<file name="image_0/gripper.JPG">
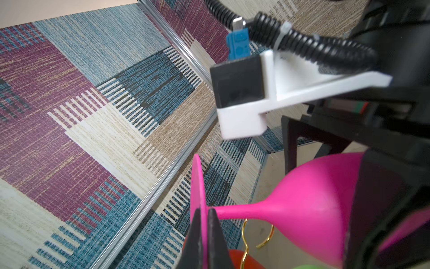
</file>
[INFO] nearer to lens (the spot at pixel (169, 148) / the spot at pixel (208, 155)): The spot at pixel (169, 148)
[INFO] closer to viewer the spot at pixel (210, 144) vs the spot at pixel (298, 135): The spot at pixel (298, 135)
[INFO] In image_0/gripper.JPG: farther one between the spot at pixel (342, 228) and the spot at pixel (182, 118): The spot at pixel (182, 118)
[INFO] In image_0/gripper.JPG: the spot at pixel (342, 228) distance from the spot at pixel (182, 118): 22.7 inches
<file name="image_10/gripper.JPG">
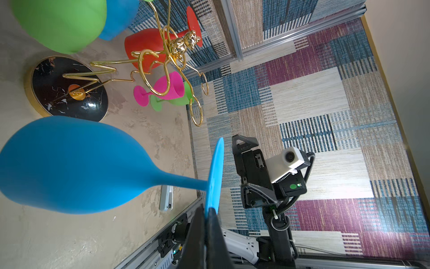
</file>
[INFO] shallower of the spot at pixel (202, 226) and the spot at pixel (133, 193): The spot at pixel (202, 226)
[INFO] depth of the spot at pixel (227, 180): 34.2 inches
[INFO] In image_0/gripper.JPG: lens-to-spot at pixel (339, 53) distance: 2.9 inches
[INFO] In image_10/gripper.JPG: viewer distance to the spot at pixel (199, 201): 33.6 inches
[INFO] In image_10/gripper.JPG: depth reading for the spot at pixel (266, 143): 31.6 inches
